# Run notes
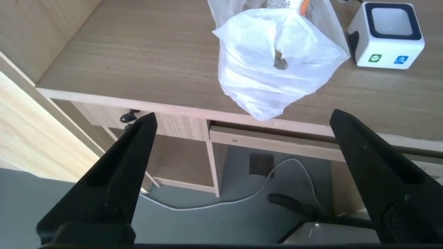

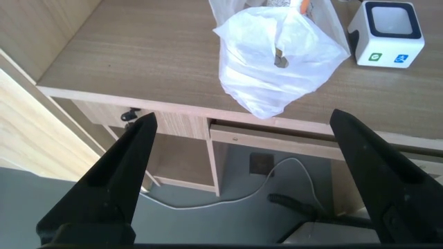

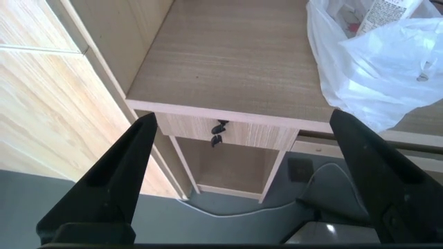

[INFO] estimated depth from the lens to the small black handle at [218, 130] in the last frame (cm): 41
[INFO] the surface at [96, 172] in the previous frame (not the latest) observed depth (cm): 9
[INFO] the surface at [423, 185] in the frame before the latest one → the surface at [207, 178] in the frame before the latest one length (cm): 84
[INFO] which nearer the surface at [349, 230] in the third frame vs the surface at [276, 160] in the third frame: surface at [276, 160] in the third frame
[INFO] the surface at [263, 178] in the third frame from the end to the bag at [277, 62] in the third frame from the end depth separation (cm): 72
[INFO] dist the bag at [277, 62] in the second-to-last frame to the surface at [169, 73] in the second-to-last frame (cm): 21
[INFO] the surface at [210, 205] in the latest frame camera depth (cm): 95
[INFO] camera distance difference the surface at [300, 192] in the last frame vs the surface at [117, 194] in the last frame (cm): 88
